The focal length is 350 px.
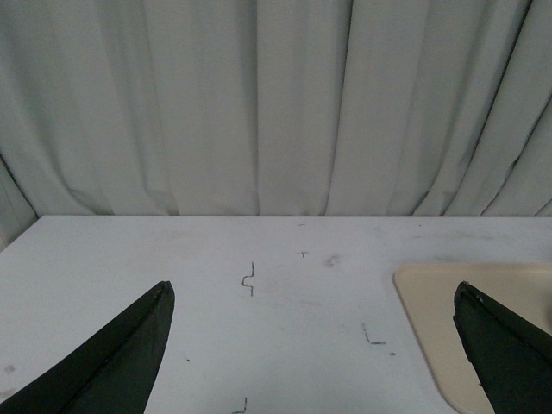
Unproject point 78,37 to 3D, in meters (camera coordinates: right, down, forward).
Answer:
(-0.251, -0.223, 0.435)

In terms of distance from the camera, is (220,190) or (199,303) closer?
(199,303)

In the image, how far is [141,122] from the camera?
51.2 centimetres

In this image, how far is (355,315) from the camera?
0.431 meters

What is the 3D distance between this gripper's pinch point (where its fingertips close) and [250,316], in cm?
34.4

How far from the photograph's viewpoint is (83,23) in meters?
0.426

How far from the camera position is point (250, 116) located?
0.501 m

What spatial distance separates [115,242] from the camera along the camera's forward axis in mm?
548

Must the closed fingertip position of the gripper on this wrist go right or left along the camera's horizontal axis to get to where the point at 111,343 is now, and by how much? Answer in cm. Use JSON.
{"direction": "left", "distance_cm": 4.3}

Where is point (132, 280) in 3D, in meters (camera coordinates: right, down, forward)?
(-0.200, 0.096, 0.478)

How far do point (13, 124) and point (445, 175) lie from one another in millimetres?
673

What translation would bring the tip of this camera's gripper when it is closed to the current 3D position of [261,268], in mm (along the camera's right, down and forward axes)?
(-29, 61, 401)

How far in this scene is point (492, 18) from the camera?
43.2 cm

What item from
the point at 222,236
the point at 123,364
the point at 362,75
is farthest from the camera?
the point at 222,236

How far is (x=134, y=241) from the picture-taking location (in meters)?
0.553

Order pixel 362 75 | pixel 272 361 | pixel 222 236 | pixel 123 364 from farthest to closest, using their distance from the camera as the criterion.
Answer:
pixel 222 236, pixel 362 75, pixel 272 361, pixel 123 364

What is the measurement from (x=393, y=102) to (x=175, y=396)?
0.454 m

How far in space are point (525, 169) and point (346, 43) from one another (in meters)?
0.372

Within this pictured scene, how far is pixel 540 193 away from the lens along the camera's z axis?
596 mm

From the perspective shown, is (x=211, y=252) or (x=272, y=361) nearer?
(x=272, y=361)

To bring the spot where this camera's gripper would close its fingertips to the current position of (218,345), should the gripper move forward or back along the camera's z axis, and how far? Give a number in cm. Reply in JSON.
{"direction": "forward", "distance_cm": 28.8}

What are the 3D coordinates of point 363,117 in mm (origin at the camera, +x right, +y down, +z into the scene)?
(127, -136, 496)

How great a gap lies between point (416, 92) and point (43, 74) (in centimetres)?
52.2

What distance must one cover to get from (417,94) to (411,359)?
0.354 meters

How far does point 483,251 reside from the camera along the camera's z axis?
545mm

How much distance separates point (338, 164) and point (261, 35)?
0.218m
